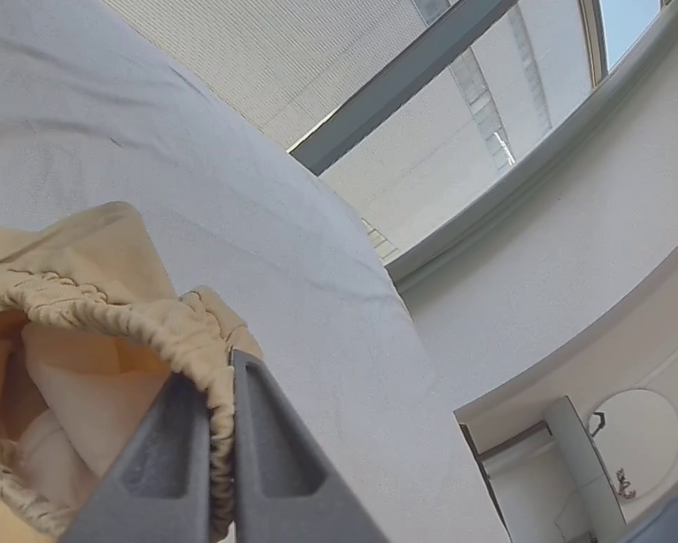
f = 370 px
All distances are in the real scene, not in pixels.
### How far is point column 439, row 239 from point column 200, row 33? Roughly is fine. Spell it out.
One hundred sixty centimetres.

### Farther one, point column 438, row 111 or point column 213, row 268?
Point column 438, row 111.

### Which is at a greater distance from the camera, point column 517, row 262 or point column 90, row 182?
Point column 517, row 262.

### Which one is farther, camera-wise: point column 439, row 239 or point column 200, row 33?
Point column 439, row 239.

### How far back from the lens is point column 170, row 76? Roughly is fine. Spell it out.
Seventy-six centimetres.

